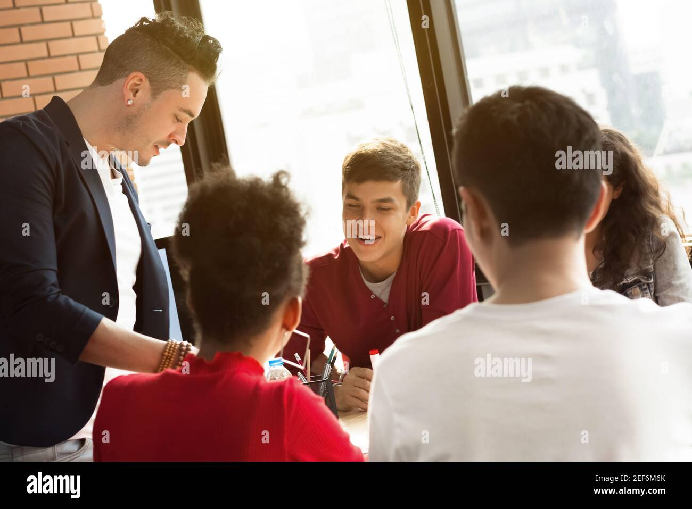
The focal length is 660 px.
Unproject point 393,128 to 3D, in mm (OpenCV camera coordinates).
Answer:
(222, -587, 3080)

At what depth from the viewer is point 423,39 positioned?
2855 millimetres

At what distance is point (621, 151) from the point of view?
1863mm

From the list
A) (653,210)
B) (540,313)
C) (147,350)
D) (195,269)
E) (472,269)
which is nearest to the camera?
(540,313)

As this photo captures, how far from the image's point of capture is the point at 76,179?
5.28ft

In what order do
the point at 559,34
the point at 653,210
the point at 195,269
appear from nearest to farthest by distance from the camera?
the point at 195,269 → the point at 653,210 → the point at 559,34

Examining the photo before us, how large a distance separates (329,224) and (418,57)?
963mm

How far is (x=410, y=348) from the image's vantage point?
2.97ft

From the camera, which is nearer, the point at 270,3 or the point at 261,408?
the point at 261,408

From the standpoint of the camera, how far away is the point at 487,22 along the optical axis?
2777 millimetres

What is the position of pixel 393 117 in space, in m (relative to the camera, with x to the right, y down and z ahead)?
(0.22, -0.64, 3.08)

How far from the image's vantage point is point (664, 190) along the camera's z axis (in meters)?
2.14

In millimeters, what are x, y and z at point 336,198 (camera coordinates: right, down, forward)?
(-48, -289, 3385)

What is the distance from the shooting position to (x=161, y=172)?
3811 mm

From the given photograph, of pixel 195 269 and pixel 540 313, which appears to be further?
pixel 195 269

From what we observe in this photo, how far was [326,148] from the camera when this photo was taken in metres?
3.39

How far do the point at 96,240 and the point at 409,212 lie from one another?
101 centimetres

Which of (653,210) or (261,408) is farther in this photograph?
(653,210)

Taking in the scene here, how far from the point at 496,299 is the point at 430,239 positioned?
125cm

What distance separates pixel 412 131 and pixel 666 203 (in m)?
1.29

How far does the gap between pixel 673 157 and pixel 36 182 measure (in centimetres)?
216

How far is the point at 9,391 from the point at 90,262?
34 centimetres

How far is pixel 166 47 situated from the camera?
181cm
